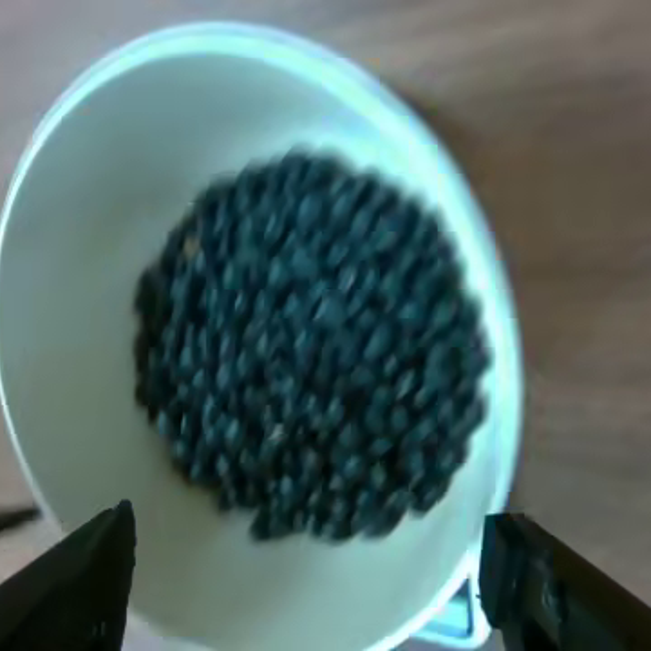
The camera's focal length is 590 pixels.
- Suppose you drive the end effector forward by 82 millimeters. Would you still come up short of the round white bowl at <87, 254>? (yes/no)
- Yes
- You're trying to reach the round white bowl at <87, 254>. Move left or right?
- In this image, the round white bowl at <87, 254> sits on the gripper's left.
